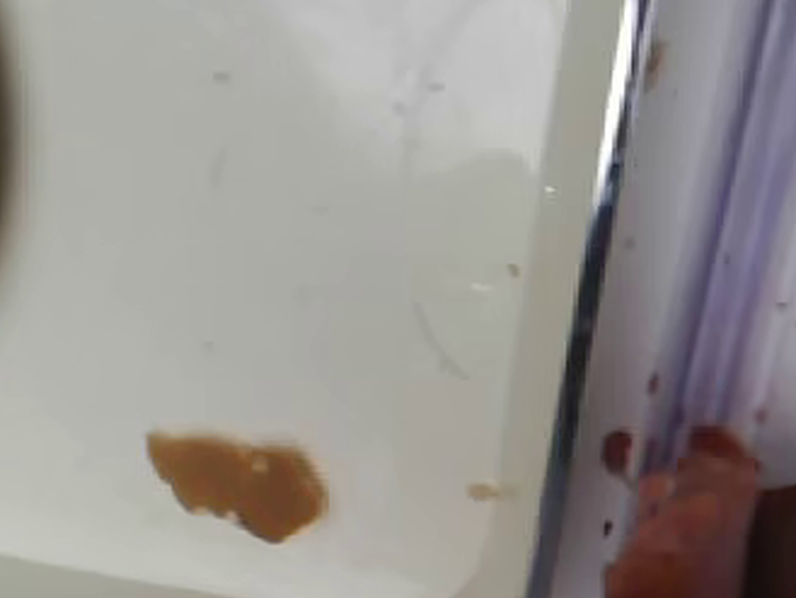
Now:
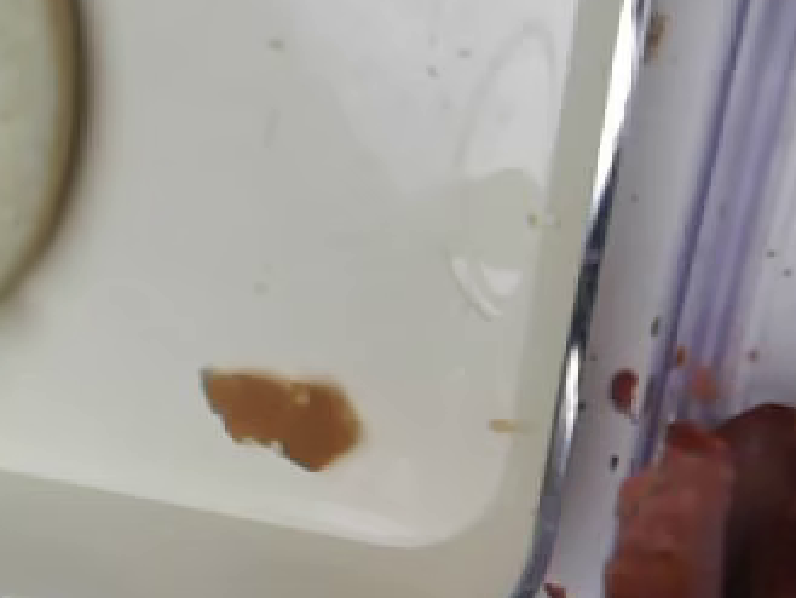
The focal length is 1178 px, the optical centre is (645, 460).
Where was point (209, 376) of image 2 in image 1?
[156, 441]
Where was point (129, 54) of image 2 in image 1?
[53, 87]
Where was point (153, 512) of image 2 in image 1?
[98, 587]
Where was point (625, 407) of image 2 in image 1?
[619, 470]
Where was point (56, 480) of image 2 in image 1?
out of view
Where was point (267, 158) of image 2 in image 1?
[213, 203]
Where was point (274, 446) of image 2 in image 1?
[230, 517]
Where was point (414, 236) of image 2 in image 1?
[382, 287]
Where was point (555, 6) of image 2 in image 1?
[538, 32]
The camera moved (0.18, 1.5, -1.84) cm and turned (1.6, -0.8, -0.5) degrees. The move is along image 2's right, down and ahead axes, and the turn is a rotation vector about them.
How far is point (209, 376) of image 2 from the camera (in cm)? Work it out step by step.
In image 1: (156, 441)
Lens distortion: small
Without the rotation = (156, 441) rotated by (-1.6, 0.8, 0.5) degrees = (175, 470)
Parallax in y = 470 − 376 = 94 px
Pixels from centre = 470 − 460 = 10 px
Depth = (focal length × move down − pixels from centre × move ahead) / parallax = (1178 × 1.5 − 10 × (-1.84)) / 94 = (1767 − (-18.4)) / 94 = 1785.4 / 94 = 19.0 cm
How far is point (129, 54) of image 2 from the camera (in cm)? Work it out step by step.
In image 1: (53, 87)
Lens distortion: small
Without the rotation = (53, 87) rotated by (-1.6, 0.8, 0.5) degrees = (81, 120)
Parallax in y = 120 − 54 = 66 px
Pixels from centre = 120 − 460 = -340 px
Depth = (focal length × move down − pixels from centre × move ahead) / parallax = (1178 × 1.5 − (-340) × (-1.84)) / 66 = (1767 − 625.6) / 66 = 1141.4 / 66 = 17.3 cm
